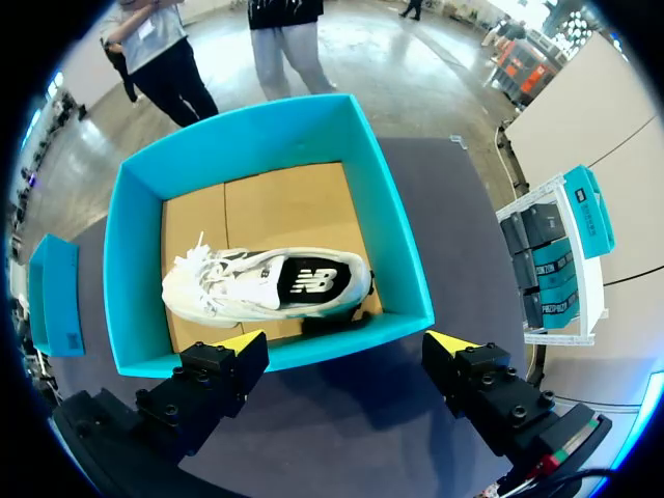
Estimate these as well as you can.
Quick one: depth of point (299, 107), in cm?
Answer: 23.5
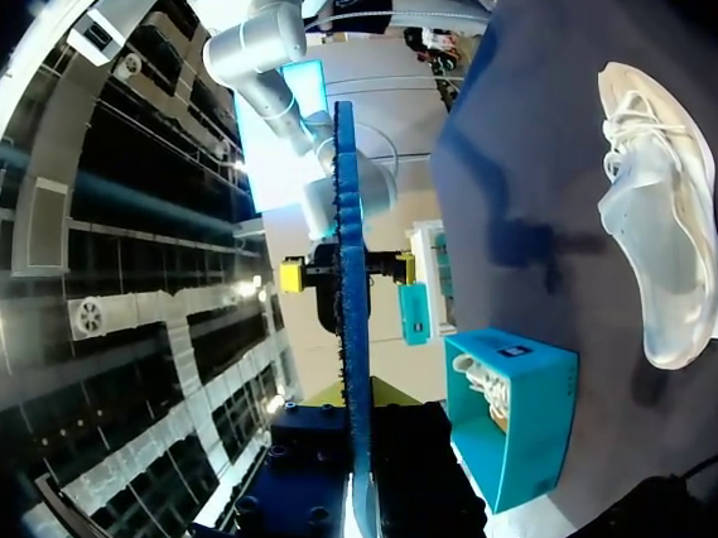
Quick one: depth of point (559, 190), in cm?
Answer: 31.8
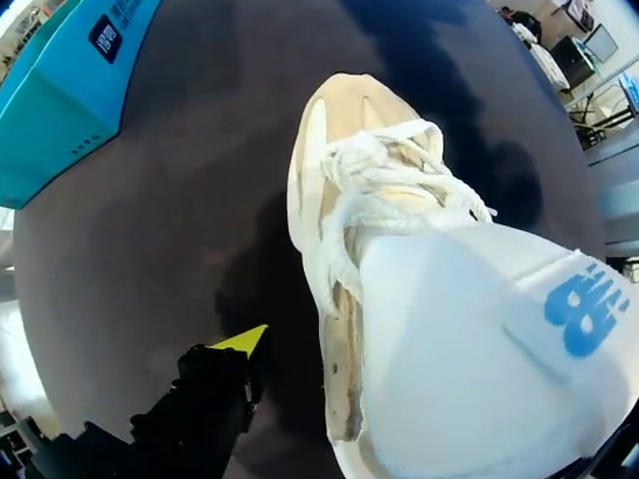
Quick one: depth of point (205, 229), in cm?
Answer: 17.5
